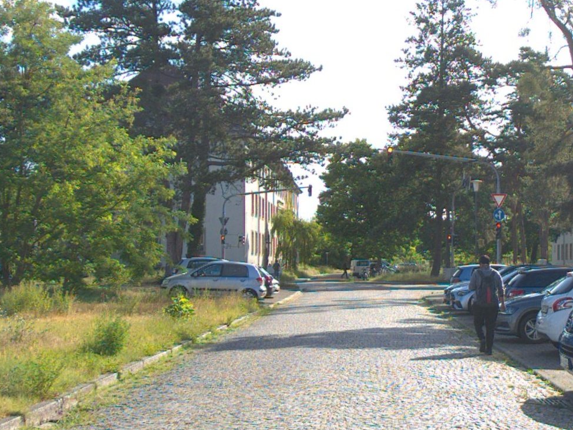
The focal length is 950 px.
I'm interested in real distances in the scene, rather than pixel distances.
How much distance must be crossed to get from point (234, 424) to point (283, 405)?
4.02ft

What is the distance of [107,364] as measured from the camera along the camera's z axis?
536 inches

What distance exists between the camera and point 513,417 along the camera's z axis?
9743 mm

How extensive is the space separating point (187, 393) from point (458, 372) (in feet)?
13.2

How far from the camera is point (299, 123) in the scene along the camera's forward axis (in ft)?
182

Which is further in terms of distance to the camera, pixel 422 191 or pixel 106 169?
pixel 422 191

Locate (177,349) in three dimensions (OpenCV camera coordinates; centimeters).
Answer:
(-196, 232, 1730)

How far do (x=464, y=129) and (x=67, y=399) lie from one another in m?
63.7

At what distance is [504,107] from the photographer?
72.2 meters

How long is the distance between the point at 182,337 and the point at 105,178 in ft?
45.8

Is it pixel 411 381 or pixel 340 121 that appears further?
pixel 340 121

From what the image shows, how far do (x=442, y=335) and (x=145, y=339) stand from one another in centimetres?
660

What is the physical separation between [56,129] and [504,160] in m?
40.8

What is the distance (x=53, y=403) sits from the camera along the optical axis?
10.8 meters

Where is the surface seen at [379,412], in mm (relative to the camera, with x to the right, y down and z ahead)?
(987, 2005, 9989)

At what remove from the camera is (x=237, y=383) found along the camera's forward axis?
1242cm

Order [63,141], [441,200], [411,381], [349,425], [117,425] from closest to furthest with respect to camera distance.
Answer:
[349,425], [117,425], [411,381], [63,141], [441,200]

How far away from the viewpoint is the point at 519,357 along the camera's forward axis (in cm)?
1603

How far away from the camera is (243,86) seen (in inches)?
2259

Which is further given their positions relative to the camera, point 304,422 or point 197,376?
point 197,376

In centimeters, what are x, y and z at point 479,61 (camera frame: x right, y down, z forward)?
(1542, -1165, 7507)

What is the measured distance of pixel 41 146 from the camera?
3182 cm

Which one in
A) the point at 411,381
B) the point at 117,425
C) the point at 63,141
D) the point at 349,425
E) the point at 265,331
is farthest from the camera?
the point at 63,141
